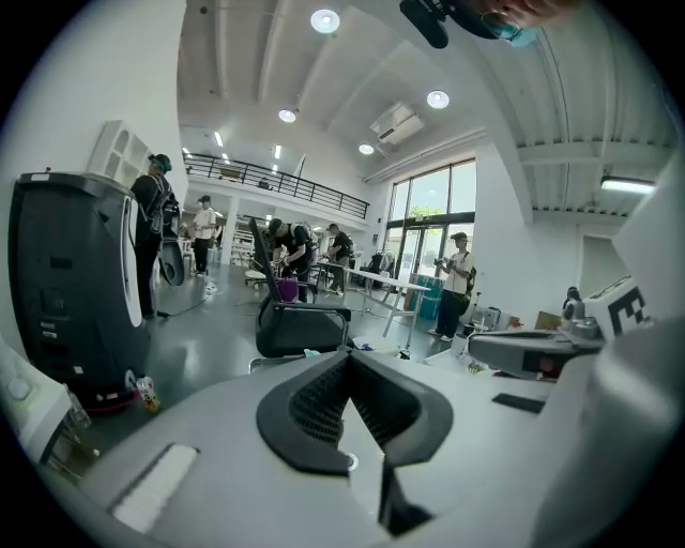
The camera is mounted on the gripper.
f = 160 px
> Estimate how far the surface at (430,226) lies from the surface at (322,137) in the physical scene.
around 486.8 centimetres
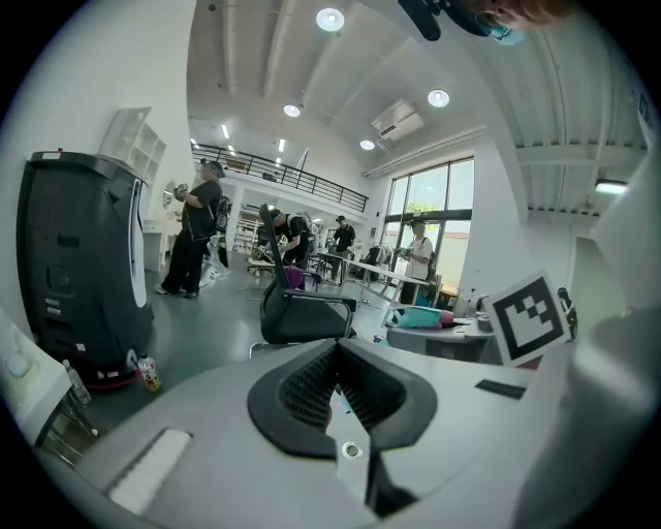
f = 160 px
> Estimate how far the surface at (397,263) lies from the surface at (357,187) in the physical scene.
around 358.7 centimetres
